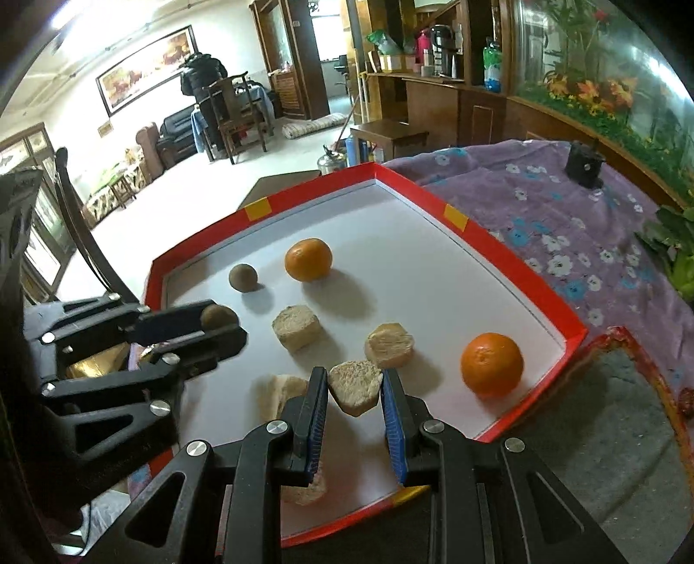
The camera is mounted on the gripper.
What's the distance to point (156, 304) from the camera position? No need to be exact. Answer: Approx. 0.19 m.
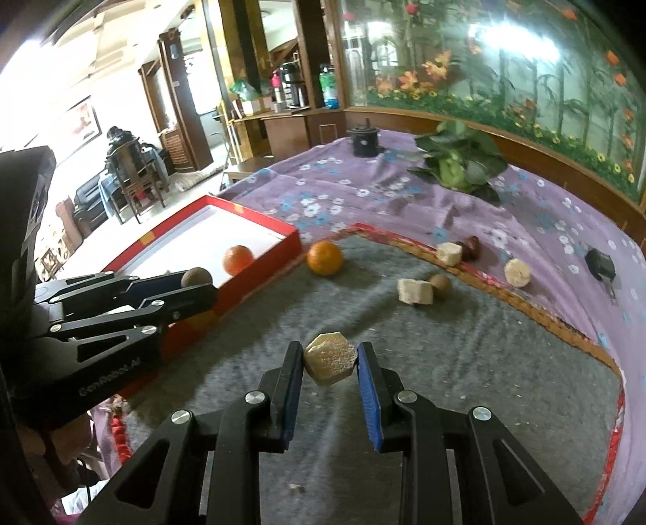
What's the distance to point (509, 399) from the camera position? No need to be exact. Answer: Approx. 0.14 m.
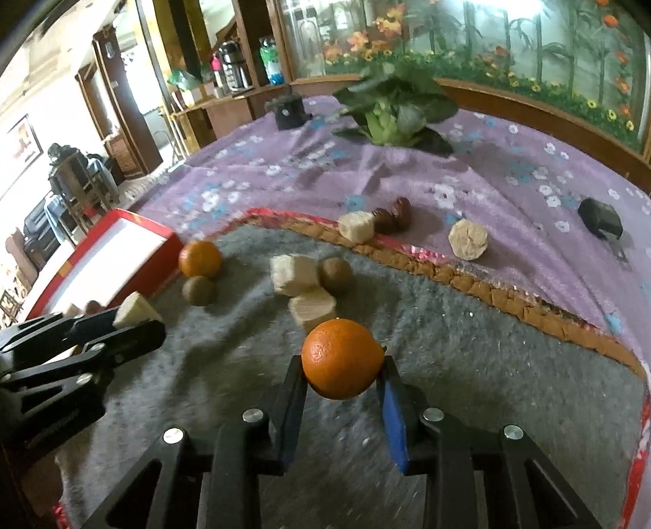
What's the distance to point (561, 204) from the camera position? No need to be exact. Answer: Approx. 0.21 m.
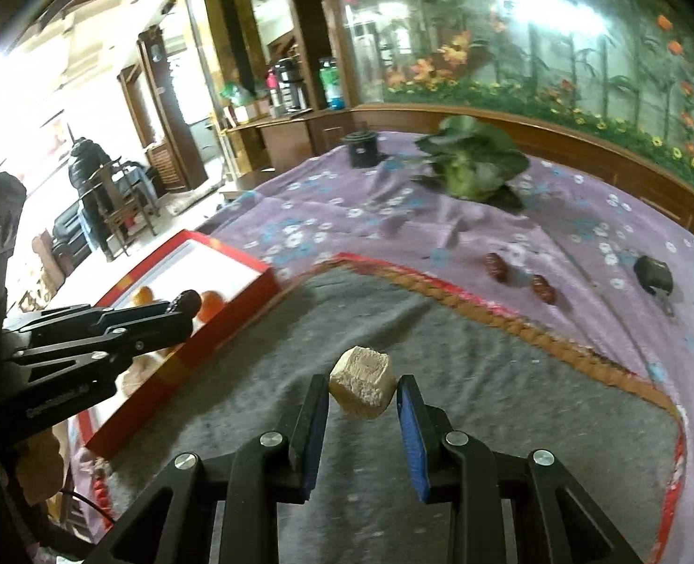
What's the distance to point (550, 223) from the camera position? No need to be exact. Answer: Approx. 0.30 m.
